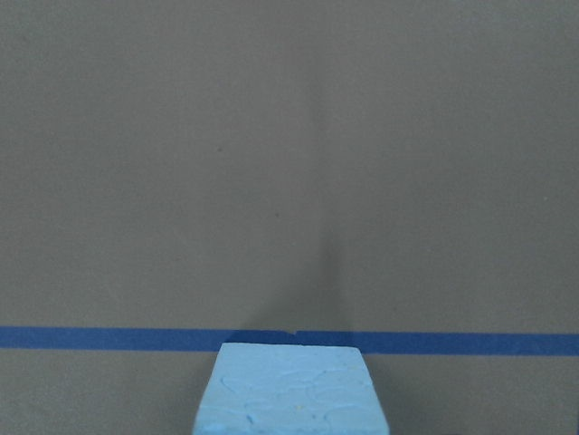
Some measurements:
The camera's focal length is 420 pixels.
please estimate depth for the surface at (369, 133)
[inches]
It's roughly 6.8 inches from the lens.
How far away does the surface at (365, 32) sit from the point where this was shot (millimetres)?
Roughly 168 millimetres from the viewpoint.
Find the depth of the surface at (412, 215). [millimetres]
Roughly 176 millimetres from the viewpoint.
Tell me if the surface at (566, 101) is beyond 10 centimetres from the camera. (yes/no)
Yes
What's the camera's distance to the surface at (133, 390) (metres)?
0.185 metres.
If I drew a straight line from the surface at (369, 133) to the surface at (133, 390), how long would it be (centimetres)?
That's roughly 15.0 centimetres.
